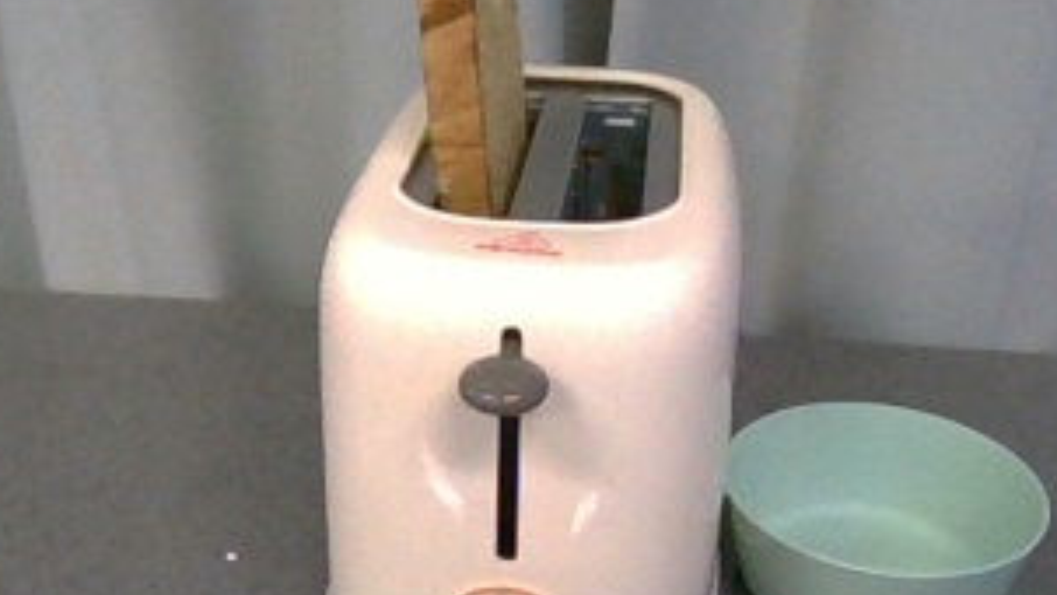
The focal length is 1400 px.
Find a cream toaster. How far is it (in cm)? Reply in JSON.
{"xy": [526, 369], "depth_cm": 37.4}
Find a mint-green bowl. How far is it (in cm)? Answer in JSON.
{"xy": [883, 519], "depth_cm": 56.9}
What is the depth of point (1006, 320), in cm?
71.9
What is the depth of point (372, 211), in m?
0.419
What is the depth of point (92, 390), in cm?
67.4
